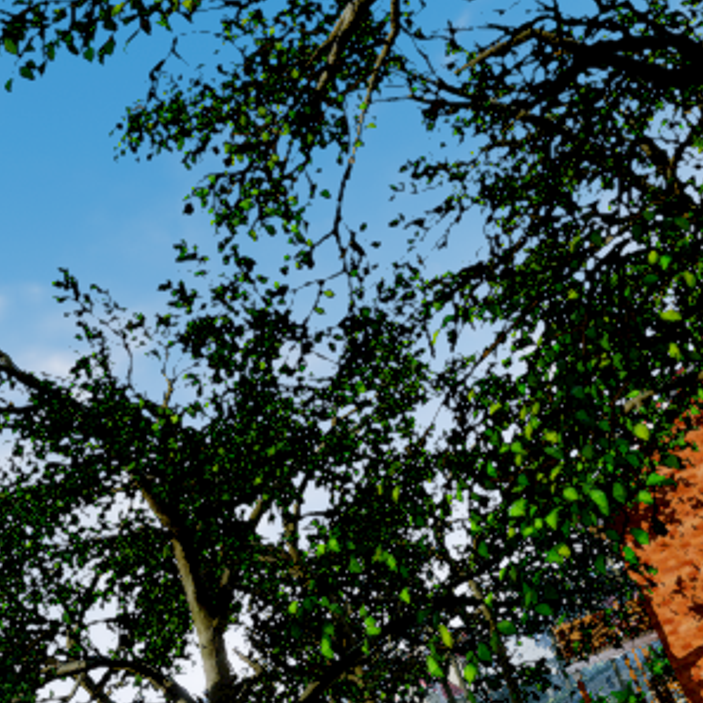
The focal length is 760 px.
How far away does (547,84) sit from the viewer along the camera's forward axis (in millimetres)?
4548

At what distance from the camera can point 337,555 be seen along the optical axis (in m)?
22.1

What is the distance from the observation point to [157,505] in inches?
564

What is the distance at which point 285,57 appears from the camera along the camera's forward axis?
37.3 ft

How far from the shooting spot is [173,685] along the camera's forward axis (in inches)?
547
